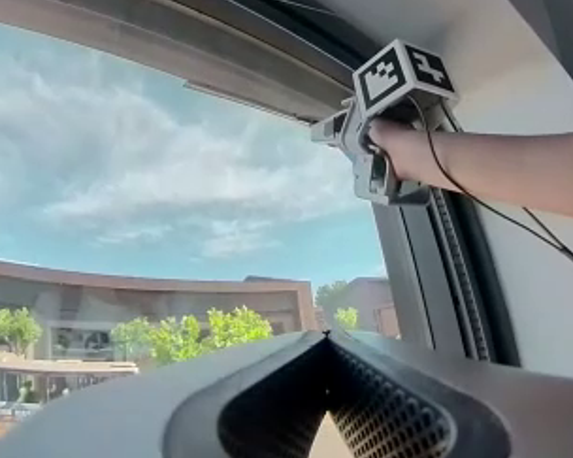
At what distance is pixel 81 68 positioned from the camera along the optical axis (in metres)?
0.355

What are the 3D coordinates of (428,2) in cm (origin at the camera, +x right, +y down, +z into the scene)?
(26.3, -42.8, 39.6)

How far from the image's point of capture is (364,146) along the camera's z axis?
28.1cm

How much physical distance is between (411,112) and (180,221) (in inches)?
13.91

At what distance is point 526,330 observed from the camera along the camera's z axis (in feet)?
1.110

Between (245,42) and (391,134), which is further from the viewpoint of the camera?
(245,42)

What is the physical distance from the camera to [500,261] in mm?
377

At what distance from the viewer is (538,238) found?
1.105ft

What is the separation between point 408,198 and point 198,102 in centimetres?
37.5

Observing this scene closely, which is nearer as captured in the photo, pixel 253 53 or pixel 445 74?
pixel 445 74

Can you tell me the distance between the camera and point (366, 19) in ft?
1.449

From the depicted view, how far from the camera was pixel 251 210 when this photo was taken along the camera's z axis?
481 millimetres

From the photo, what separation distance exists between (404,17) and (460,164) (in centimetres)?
41.4

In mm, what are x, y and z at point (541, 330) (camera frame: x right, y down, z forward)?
(374, 168, 322)

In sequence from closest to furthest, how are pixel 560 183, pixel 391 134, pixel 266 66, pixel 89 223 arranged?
pixel 560 183 < pixel 391 134 < pixel 89 223 < pixel 266 66

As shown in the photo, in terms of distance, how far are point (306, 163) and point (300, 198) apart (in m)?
0.077

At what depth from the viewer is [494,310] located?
0.369 metres

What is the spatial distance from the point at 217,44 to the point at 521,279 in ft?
2.124

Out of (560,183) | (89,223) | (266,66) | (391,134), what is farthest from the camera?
(266,66)

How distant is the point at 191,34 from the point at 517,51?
593 millimetres

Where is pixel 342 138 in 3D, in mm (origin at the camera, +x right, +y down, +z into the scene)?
(61, -100, 298)

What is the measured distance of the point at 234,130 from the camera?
482 mm

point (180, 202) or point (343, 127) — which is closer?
point (343, 127)
